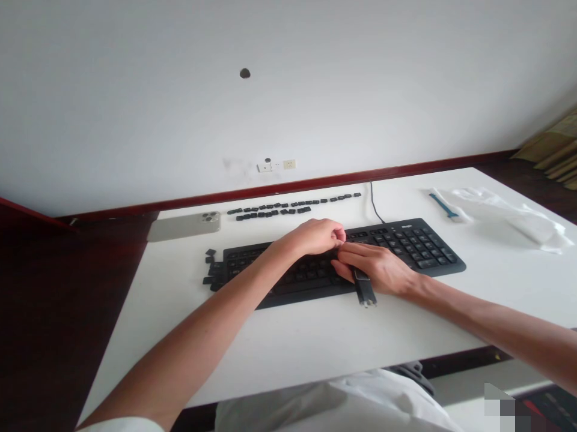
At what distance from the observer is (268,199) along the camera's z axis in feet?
1.584

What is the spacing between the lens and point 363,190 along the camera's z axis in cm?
49.1

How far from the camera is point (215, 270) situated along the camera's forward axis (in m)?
0.356

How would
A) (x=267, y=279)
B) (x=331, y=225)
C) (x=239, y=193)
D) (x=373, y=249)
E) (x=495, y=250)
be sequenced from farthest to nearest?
(x=239, y=193), (x=495, y=250), (x=331, y=225), (x=373, y=249), (x=267, y=279)

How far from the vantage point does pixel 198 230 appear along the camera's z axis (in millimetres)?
440

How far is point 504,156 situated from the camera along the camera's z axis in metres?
1.564

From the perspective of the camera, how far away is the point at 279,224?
435 millimetres

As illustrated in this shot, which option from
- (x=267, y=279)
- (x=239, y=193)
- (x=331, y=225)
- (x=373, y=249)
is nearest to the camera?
(x=267, y=279)

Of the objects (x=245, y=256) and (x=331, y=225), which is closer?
(x=331, y=225)

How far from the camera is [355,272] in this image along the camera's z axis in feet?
0.902

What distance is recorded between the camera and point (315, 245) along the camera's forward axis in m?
0.274

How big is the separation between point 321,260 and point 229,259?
176mm

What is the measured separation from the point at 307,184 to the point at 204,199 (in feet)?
2.618

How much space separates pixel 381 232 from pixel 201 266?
37.0cm

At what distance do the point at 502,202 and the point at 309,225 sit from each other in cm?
47.3

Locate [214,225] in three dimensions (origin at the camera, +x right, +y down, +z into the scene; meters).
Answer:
(-0.176, 0.028, 0.445)

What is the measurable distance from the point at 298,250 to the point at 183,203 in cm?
143.6

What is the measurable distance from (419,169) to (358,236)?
1.596 m

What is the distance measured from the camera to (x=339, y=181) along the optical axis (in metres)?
1.444

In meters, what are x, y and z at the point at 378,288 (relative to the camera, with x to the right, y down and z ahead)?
(0.132, 0.139, 0.270)

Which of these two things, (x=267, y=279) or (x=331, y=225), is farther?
(x=331, y=225)

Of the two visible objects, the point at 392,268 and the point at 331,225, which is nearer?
the point at 392,268

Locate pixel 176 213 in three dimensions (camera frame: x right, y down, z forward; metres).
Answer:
(-0.290, -0.011, 0.486)
